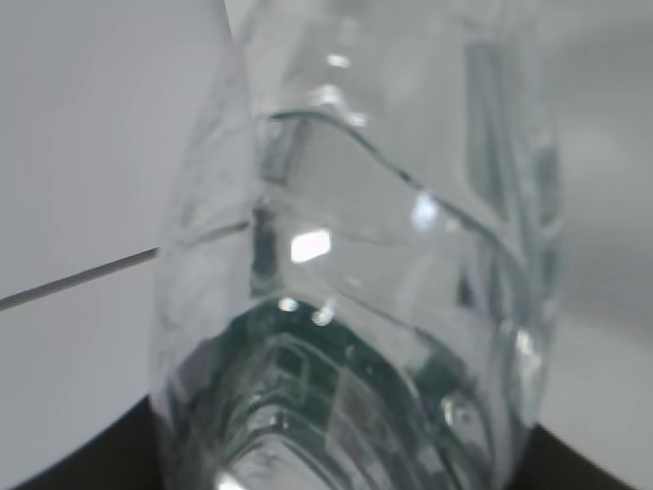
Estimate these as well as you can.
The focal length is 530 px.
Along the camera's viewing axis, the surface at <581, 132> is 0.230 m out.
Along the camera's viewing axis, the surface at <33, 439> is 0.369 m out.
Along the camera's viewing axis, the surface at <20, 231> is 0.349 m out.
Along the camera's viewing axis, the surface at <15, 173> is 0.345 m out.
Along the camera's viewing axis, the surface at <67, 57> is 0.357 m out.
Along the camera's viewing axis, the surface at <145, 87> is 0.389 m out.
